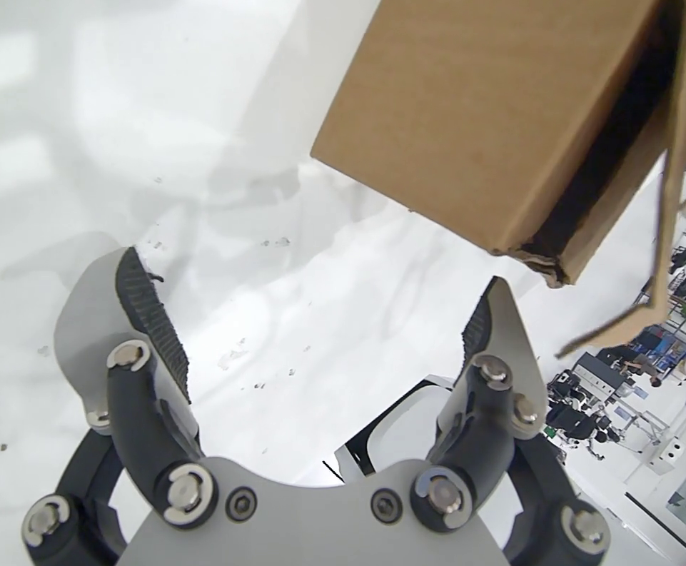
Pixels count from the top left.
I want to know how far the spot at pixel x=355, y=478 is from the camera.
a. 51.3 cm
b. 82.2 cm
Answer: a.
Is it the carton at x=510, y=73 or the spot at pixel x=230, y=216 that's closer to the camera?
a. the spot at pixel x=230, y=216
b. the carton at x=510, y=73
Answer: b.
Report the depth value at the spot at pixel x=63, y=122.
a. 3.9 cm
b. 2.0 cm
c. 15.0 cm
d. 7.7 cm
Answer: d.
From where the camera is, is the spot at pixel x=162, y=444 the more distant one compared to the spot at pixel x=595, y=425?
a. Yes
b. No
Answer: b.
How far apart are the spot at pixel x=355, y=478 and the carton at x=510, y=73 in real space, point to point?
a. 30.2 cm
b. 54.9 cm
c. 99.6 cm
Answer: b.
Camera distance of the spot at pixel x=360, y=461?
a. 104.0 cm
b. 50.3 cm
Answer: b.
